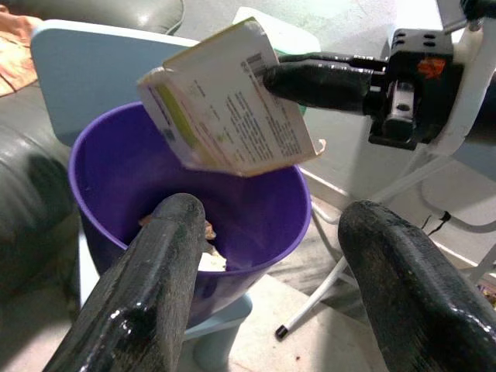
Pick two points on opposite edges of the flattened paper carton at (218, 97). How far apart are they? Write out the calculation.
Real size ~ 11.6 cm
Edge pixels: (192, 46), (259, 174)
Size in pixels = sqrt((259 - 192)**2 + (174 - 46)**2) = 144 px
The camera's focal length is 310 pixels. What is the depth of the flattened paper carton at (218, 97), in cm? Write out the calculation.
Distance from the camera = focal length * real size / size in pixels = 310 * 11.6 / 144 = 25.0 cm
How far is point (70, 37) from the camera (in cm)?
40.6
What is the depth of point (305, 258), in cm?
111.3
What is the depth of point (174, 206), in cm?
8.7
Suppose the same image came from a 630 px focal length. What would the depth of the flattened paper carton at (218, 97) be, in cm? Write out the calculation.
Distance from the camera = focal length * real size / size in pixels = 630 * 11.6 / 144 = 50.8 cm
